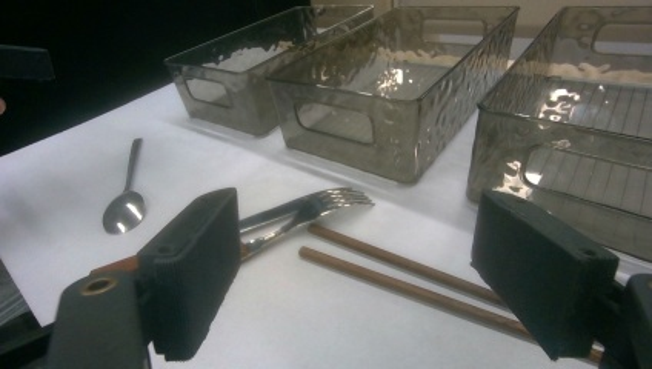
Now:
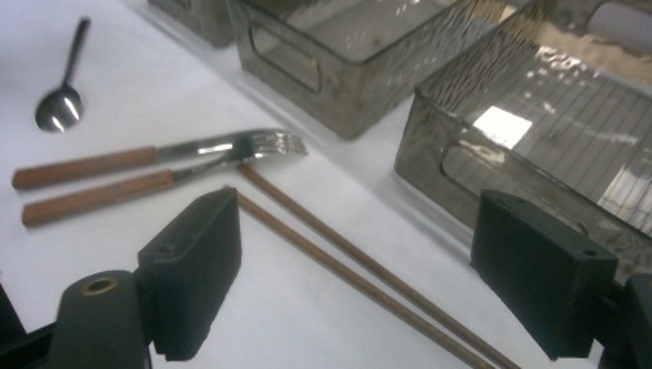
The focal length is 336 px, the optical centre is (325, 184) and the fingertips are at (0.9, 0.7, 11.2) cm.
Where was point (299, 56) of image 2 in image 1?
[349, 116]
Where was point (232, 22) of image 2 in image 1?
[277, 107]
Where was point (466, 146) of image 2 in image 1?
[547, 145]
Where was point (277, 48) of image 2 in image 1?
[325, 117]
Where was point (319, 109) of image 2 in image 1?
[374, 162]
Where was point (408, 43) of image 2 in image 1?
[447, 83]
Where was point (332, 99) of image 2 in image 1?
[389, 146]
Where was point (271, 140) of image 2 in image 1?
[331, 198]
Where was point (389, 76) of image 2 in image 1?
[437, 116]
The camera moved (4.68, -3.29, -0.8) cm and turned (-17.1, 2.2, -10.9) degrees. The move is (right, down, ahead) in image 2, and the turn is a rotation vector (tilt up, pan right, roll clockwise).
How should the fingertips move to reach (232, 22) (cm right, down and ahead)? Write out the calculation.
In image 1: (277, 107)
Lens distortion: small
Corrected for the turn = (277, 107) rotated by (17.1, -2.2, 10.9) degrees = (285, -21)
Parallax in x = 285 - 232 = 53 px
Pixels from centre = 285 - 325 = -40 px
Depth = (focal length · move right - pixels from centre · move ahead) / parallax = (336 · 4.68 - (-40) · (-0.8)) / 53 = (1572.48 - 32) / 53 = 1540.48 / 53 = 29.1 cm
Right of the camera ≈ -8.1 cm
Down from the camera ≈ -14.2 cm
Offset = (right, down, depth) - fingertips = (-8.1, -14.2, 29.1) - (0.9, 0.7, 11.2) = (-9.0, -14.9, 17.9) cm
If I closed now, would that point be between the fingertips? no
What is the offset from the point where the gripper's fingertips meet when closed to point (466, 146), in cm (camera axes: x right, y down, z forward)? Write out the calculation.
In image 1: (547, 145)
Lens distortion: small
Corrected for the turn = (547, 145) rotated by (17.1, -2.2, 10.9) degrees = (555, 85)
Parallax in x = 555 - 466 = 89 px
Pixels from centre = 555 - 325 = 230 px
Depth = (focal length · move right - pixels from centre · move ahead) / parallax = (336 · 4.68 - 230 · (-0.8)) / 89 = (1572.48 - (-184)) / 89 = 1756.48 / 89 = 19.7 cm
Right of the camera = (x - centre x) · depth / focal length = (466 - 325) · 19.7 / 336 = 8.3 cm
Down from the camera = (y - centre y) · depth / focal length = (146 - 184) · 19.7 / 336 = -2.2 cm
Offset = (right, down, depth) - fingertips = (8.3, -2.2, 19.7) - (0.9, 0.7, 11.2) = (7.4, -2.9, 8.5) cm
If I closed now, would that point be between the fingertips? no
